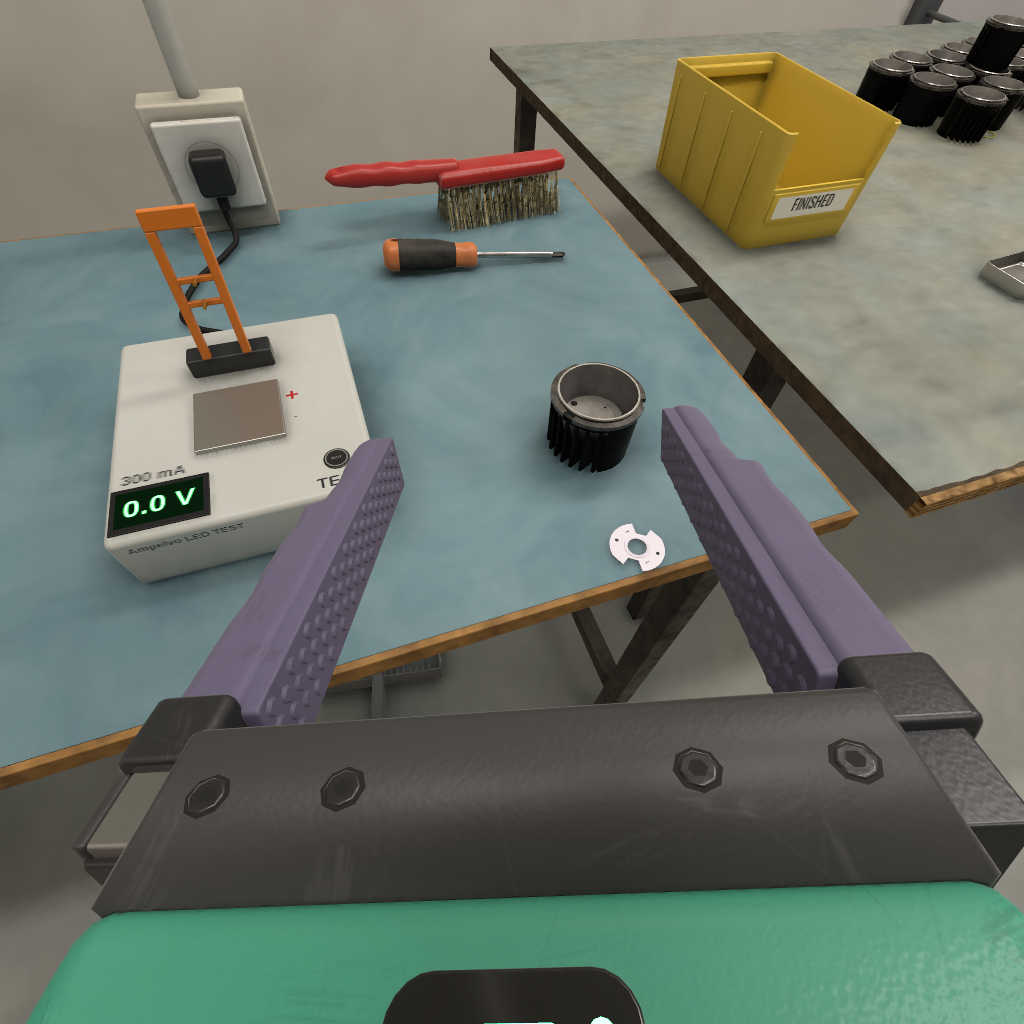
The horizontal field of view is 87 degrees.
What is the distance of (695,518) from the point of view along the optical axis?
0.13 m

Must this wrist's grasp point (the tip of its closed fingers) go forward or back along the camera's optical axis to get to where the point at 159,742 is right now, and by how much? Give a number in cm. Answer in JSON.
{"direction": "back", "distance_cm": 9.3}

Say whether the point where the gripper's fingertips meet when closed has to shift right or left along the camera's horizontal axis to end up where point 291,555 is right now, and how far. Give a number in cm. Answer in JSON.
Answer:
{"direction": "left", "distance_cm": 5.2}

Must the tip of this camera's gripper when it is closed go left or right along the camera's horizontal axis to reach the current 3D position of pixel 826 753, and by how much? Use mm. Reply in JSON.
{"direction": "right", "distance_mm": 27}

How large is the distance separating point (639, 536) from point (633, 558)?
20 millimetres

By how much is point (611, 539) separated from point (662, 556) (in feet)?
0.13

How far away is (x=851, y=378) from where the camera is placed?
52.5 centimetres

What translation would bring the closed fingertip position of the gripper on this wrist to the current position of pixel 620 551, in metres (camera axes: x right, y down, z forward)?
(0.075, 0.049, 0.229)

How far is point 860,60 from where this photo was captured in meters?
1.11

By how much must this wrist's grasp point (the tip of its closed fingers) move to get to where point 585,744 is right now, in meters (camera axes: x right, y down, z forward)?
(0.003, 0.045, -0.109)

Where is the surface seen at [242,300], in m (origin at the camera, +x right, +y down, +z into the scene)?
(-0.276, -0.217, 0.553)

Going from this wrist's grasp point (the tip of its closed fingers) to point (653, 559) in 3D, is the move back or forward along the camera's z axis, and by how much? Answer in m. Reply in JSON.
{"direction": "forward", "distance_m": 0.226}

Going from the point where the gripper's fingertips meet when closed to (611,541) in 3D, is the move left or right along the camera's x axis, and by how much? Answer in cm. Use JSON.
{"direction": "right", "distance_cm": 6.9}

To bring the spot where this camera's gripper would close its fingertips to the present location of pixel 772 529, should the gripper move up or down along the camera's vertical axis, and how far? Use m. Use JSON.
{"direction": "down", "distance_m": 0.023}

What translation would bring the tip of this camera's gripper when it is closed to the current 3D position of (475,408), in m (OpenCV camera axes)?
(-0.037, -0.072, 0.311)

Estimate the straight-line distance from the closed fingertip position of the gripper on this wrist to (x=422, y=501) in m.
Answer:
0.26

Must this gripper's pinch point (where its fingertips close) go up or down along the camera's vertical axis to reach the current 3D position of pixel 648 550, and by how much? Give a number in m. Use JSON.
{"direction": "down", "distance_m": 0.048}

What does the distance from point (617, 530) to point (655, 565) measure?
38mm

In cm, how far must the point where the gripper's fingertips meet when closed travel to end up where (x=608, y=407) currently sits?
29.3

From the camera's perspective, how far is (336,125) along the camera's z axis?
55.42 inches
